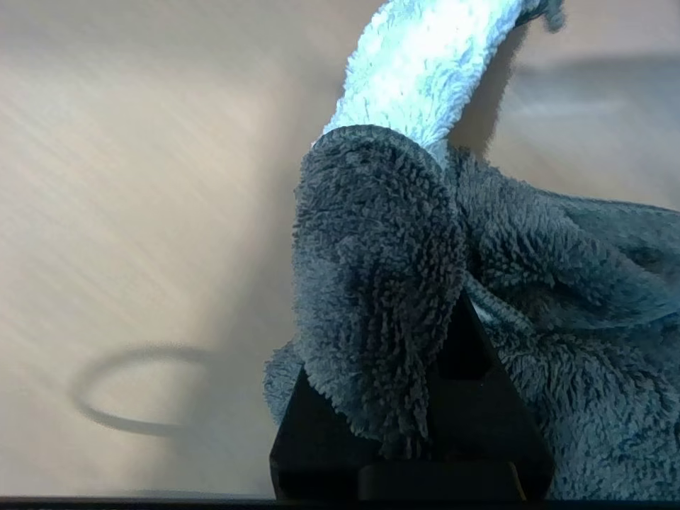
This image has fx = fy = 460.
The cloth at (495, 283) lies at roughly 0.139 m from the camera.
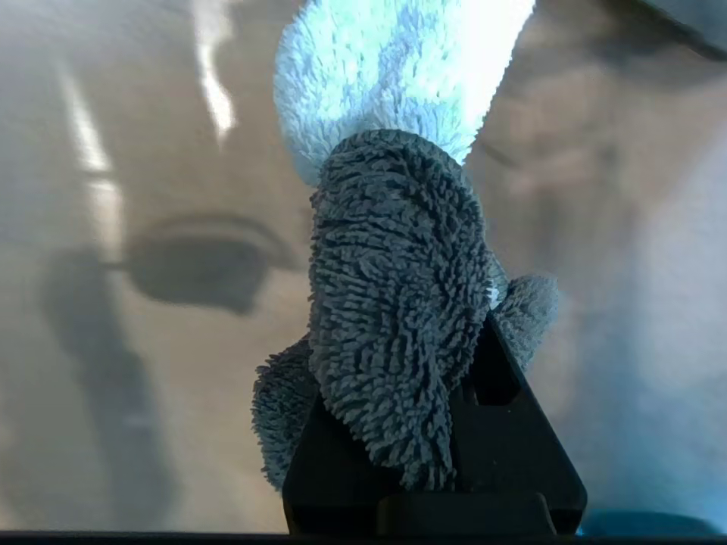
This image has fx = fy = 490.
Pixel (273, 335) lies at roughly 0.389 m from the camera.
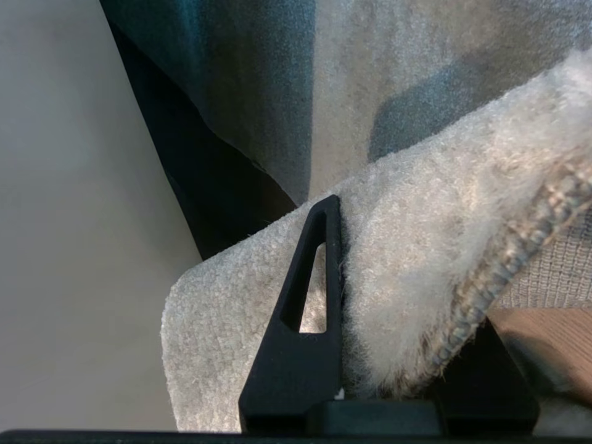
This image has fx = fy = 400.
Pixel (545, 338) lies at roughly 0.255 m from the camera.
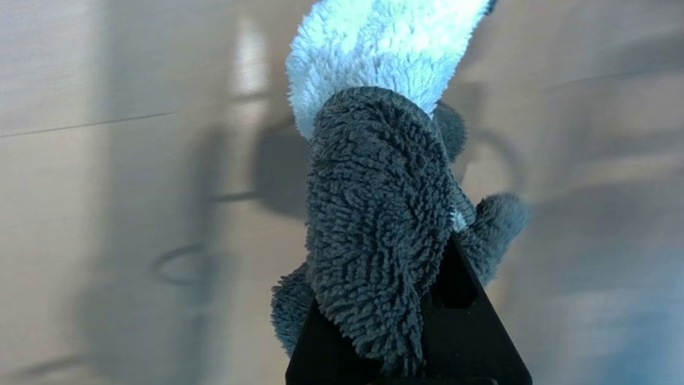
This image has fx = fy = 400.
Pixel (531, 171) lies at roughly 0.302 m from the camera.
